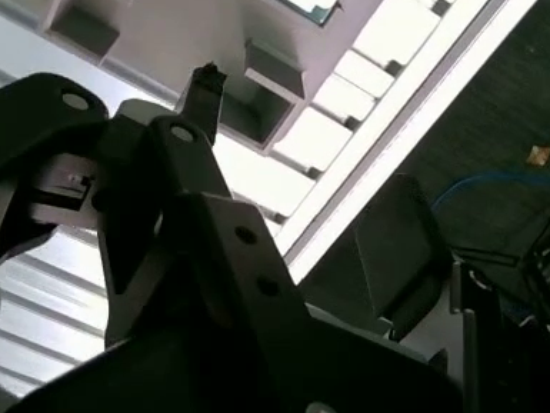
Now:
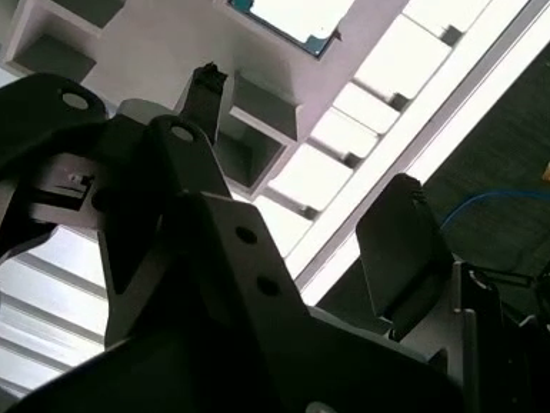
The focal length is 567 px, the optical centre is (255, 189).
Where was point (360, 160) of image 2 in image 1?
[359, 123]
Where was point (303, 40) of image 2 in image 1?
[309, 10]
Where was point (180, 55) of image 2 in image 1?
[196, 26]
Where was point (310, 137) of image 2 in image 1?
[313, 103]
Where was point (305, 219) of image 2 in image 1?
[308, 179]
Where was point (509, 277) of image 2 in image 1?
[496, 258]
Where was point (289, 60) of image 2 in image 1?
[296, 29]
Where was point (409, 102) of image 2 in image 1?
[402, 68]
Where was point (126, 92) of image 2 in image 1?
[147, 60]
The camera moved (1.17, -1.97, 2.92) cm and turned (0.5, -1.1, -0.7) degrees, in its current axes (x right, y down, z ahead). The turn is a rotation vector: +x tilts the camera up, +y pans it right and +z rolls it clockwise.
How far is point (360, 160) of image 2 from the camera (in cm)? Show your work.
Match in image 1: (359, 123)
Lens distortion: small
Corrected for the turn = (359, 123) rotated by (-0.5, 1.1, 0.7) degrees = (371, 129)
Shift in y = 129 − 160 = -31 px
Pixels from centre = 129 − 189 = -60 px
Depth = (focal length × move down − pixels from centre × move ahead) ÷ shift = (567 × (-1.97) − (-60) × 2.92) ÷ (-31) = (-1116.99 − (-175.2)) ÷ (-31) = -941.79 ÷ (-31) = 30.4 cm
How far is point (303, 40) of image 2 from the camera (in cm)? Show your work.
Match in image 1: (309, 10)
Lens distortion: small
Corrected for the turn = (309, 10) rotated by (-0.5, 1.1, 0.7) degrees = (322, 16)
Shift in y = 16 − 40 = -24 px
Pixels from centre = 16 − 189 = -173 px
Depth = (focal length × move down − pixels from centre × move ahead) ÷ shift = (567 × (-1.97) − (-173) × 2.92) ÷ (-24) = (-1116.99 − (-505.16)) ÷ (-24) = -611.83 ÷ (-24) = 25.5 cm
